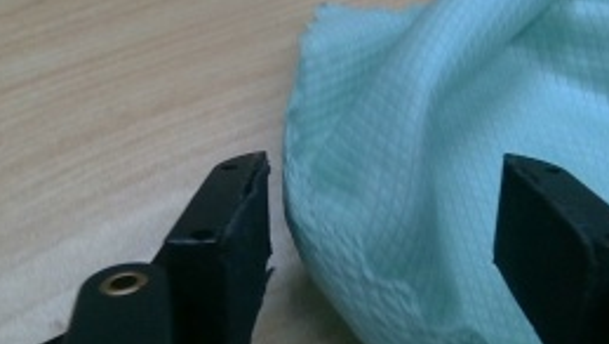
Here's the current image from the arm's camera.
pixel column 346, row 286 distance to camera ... 8.8 cm
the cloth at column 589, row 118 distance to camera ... 14.2 cm
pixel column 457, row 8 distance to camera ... 11.8 cm
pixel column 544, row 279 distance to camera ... 7.8 cm
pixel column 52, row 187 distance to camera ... 13.3 cm
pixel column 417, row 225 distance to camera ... 9.1 cm
